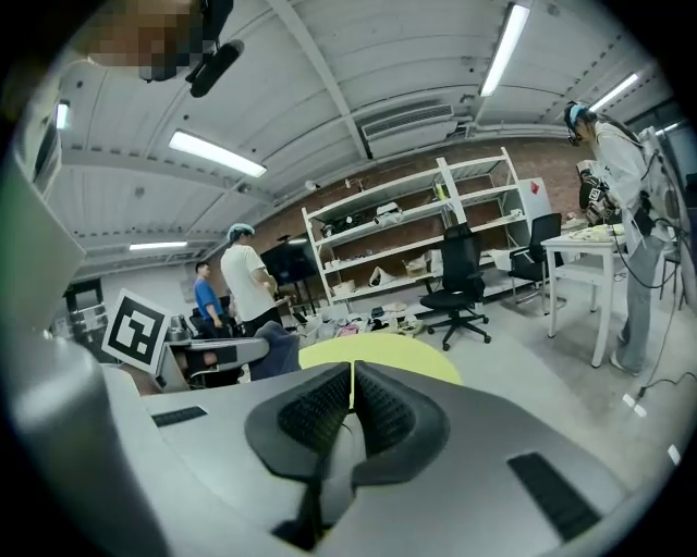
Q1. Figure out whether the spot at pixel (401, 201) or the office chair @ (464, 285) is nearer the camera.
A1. the office chair @ (464, 285)

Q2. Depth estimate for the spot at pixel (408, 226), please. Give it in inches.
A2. around 104.4 inches

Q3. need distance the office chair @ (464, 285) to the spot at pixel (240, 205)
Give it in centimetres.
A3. around 425.2 centimetres

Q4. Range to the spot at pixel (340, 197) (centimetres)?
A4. around 288.3 centimetres

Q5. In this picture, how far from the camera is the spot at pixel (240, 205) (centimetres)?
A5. around 296.8 centimetres

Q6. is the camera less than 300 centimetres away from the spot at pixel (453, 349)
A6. yes

